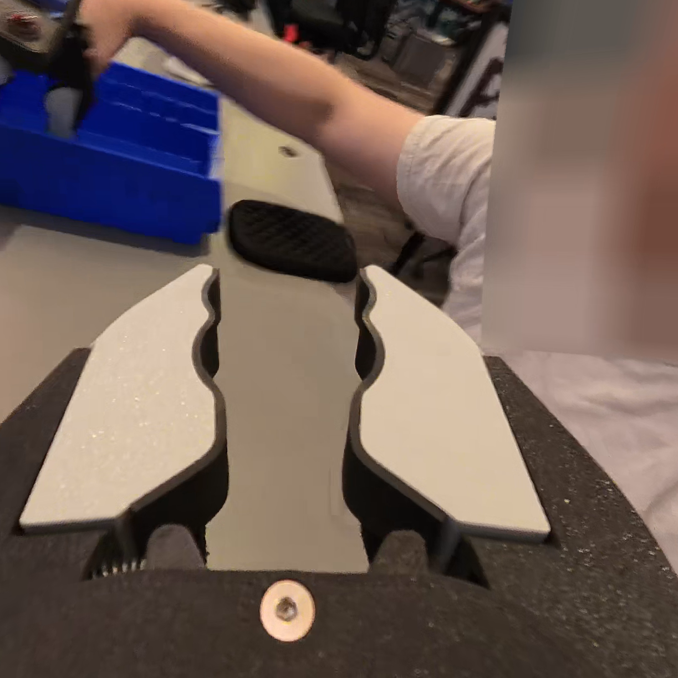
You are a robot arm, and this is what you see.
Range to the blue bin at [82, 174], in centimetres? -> Approximately 40.3 cm.
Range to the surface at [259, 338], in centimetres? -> Approximately 46.8 cm.
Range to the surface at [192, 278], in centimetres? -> Approximately 11.3 cm.
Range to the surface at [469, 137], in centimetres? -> Approximately 46.0 cm.
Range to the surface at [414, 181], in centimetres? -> Approximately 48.3 cm.
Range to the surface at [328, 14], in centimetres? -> Approximately 217.8 cm.
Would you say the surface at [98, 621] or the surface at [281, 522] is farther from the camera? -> My answer is the surface at [281, 522].
